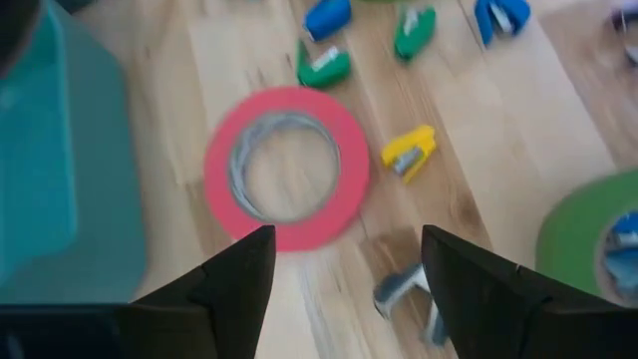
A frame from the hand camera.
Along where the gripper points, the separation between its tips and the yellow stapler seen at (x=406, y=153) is 4.4 inches.
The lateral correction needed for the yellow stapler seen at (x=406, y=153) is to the right.
